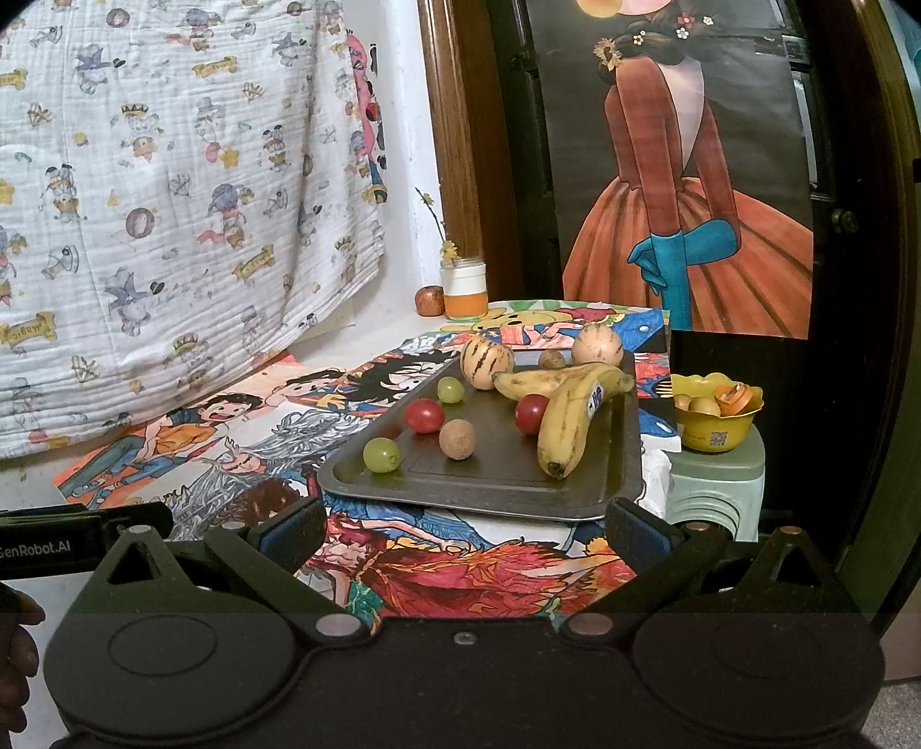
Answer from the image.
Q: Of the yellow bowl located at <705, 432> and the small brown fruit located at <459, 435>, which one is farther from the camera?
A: The yellow bowl
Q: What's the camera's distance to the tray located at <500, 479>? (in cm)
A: 26.8 centimetres
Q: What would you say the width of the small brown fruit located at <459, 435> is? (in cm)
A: 2.5 centimetres
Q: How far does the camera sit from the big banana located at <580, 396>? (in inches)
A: 10.9 inches
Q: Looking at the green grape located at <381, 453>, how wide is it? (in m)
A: 0.025 metres
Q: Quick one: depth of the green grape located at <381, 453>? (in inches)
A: 11.2 inches
